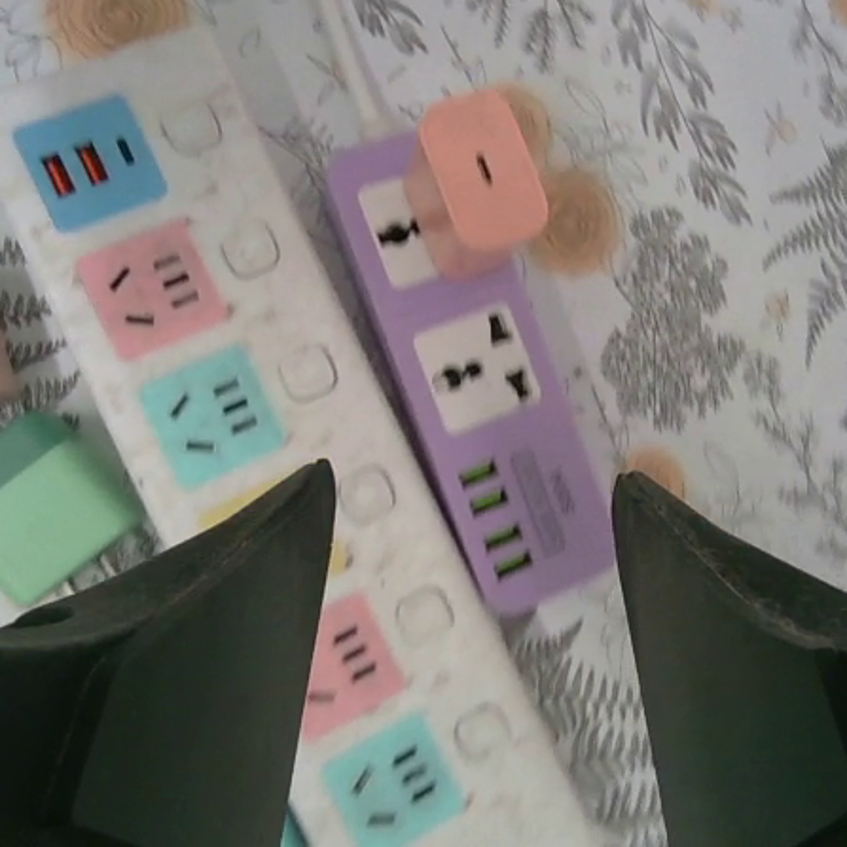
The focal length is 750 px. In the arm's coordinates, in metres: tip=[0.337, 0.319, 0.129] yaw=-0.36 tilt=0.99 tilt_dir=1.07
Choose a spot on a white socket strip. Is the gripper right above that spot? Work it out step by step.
White socket strip: pixel (251, 372)
Going straight down, the gripper lands at: (418, 480)
Offset right in the picture ≈ -0.052 m
Offset up in the picture ≈ 0.032 m
Picture right, in the arm's axes = (cos(yaw), sin(yaw)) = (cos(-0.36), sin(-0.36)) = (0.936, -0.352)
Picture up, in the arm's axes = (-sin(yaw), cos(yaw)) = (0.352, 0.936)
Move = offset right × picture right + offset up × picture up = -0.052 × (0.936, -0.352) + 0.032 × (0.352, 0.936) = (-0.037, 0.048) m
New position = tip + move = (0.337, 0.319) + (-0.037, 0.048) = (0.300, 0.367) m
Distance to move = √((-0.037)² + 0.048²) = 0.061 m
Lined up (within 0.02 m)? 0.061 ≥ 0.02, so no
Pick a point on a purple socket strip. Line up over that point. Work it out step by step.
Purple socket strip: pixel (489, 412)
Going straight down, the gripper lands at: (418, 480)
Offset right in the picture ≈ 0.023 m
Offset up in the picture ≈ 0.021 m
Picture right, in the arm's axes = (cos(yaw), sin(yaw)) = (cos(-0.36), sin(-0.36)) = (0.936, -0.352)
Picture up, in the arm's axes = (-sin(yaw), cos(yaw)) = (0.352, 0.936)
Move = offset right × picture right + offset up × picture up = 0.023 × (0.936, -0.352) + 0.021 × (0.352, 0.936) = (0.029, 0.012) m
New position = tip + move = (0.337, 0.319) + (0.029, 0.012) = (0.366, 0.331) m
Distance to move = √(0.029² + 0.012²) = 0.031 m
Already lined up (within 0.02 m)? 0.031 ≥ 0.02, so no
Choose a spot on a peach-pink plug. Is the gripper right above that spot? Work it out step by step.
Peach-pink plug: pixel (484, 177)
Going straight down, the gripper lands at: (418, 480)
Offset right in the picture ≈ 0.011 m
Offset up in the picture ≈ 0.082 m
Picture right, in the arm's axes = (cos(yaw), sin(yaw)) = (cos(-0.36), sin(-0.36)) = (0.936, -0.352)
Picture up, in the arm's axes = (-sin(yaw), cos(yaw)) = (0.352, 0.936)
Move = offset right × picture right + offset up × picture up = 0.011 × (0.936, -0.352) + 0.082 × (0.352, 0.936) = (0.039, 0.073) m
New position = tip + move = (0.337, 0.319) + (0.039, 0.073) = (0.376, 0.392) m
Distance to move = √(0.039² + 0.073²) = 0.083 m
Lined up (within 0.02 m)? 0.083 ≥ 0.02, so no
